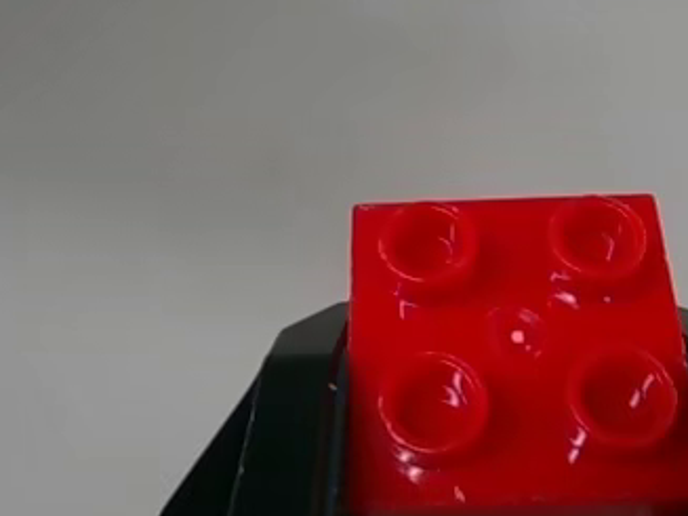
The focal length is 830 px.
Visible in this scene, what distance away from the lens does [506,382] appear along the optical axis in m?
0.075

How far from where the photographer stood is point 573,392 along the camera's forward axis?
71 mm

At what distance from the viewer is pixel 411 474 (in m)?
0.073

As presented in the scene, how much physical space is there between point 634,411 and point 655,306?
0.011 m

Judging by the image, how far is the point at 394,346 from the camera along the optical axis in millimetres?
79

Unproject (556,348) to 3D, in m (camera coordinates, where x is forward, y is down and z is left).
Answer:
(0.076, 0.008, -0.020)

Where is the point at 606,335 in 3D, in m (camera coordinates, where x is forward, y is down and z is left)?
(0.076, 0.007, -0.025)

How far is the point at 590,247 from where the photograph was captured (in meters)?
0.080

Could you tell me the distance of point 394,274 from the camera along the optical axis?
0.260 ft

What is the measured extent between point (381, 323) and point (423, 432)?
12mm

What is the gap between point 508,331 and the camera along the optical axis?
0.254 feet

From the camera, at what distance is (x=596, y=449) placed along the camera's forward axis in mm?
70

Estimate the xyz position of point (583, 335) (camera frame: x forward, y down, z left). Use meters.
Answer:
(0.076, 0.007, -0.022)

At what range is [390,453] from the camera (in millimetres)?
74
